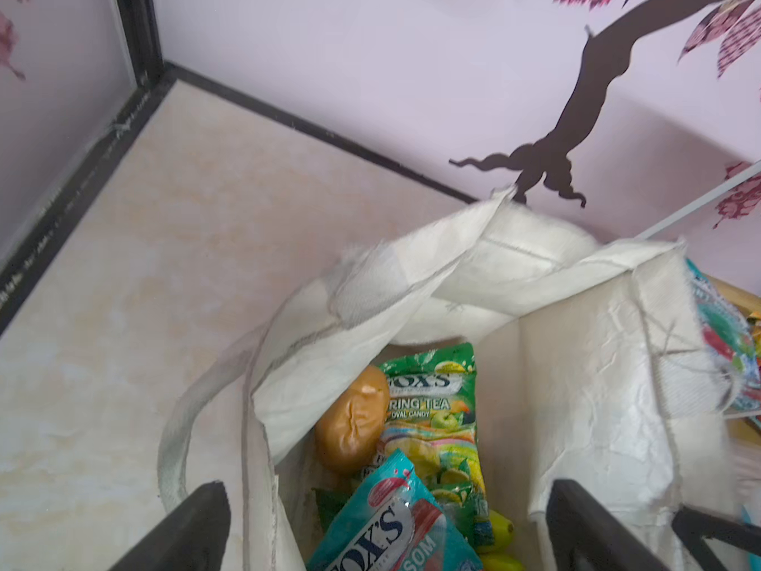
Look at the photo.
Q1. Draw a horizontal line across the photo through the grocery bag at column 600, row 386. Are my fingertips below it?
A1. Yes

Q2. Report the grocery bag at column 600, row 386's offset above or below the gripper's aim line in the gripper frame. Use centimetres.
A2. 9.1 centimetres down

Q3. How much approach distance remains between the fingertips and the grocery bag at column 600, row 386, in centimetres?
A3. Around 15.2 centimetres

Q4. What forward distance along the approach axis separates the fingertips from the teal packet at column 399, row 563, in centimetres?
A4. Around 9.9 centimetres

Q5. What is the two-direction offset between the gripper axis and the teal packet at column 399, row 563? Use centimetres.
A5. 1.2 centimetres to the right, 19.6 centimetres down

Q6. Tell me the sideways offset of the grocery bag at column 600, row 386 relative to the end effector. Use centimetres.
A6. 15.9 centimetres to the right

